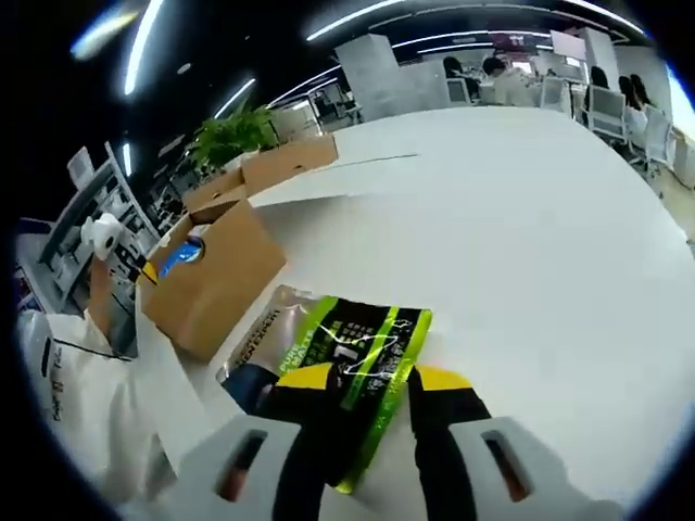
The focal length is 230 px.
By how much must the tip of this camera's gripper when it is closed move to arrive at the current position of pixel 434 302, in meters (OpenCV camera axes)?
(0.044, -0.026, 0.048)

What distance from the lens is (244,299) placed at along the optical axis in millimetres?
241

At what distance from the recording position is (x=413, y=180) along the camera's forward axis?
33.9 centimetres

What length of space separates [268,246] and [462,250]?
0.22 metres

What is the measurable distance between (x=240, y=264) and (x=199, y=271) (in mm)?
52

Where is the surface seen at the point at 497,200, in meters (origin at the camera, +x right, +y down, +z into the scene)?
(0.162, -0.080, 0.240)

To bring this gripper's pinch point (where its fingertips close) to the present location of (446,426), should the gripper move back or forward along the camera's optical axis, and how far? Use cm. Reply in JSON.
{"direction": "back", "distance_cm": 6.8}

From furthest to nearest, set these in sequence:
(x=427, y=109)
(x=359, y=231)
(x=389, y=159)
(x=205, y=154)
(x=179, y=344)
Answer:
(x=427, y=109), (x=205, y=154), (x=389, y=159), (x=359, y=231), (x=179, y=344)

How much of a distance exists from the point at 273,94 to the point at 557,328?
5.59 meters

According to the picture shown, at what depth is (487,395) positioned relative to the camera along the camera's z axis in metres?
0.11

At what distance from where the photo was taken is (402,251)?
0.23 m

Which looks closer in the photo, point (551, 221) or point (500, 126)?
point (551, 221)

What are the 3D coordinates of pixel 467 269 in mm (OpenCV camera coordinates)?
(88, 4, 187)

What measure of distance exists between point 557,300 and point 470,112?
0.82m

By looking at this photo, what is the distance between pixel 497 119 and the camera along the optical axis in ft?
1.66

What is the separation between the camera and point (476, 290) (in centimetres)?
16.9

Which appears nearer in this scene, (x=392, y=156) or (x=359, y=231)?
(x=359, y=231)

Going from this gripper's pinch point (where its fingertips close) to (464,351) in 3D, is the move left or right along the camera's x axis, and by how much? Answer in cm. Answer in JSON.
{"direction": "right", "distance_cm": 5.6}

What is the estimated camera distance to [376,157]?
48.1cm

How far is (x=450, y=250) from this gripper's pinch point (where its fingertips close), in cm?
12.9

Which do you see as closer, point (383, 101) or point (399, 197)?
point (399, 197)

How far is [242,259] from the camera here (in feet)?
0.77

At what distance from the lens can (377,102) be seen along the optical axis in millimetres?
929

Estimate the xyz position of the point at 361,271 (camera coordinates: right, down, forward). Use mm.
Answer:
(-5, 7, 230)

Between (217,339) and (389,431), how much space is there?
208 mm

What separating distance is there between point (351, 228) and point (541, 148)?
16.36 inches

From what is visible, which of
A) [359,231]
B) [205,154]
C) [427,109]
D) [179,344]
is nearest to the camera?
[179,344]
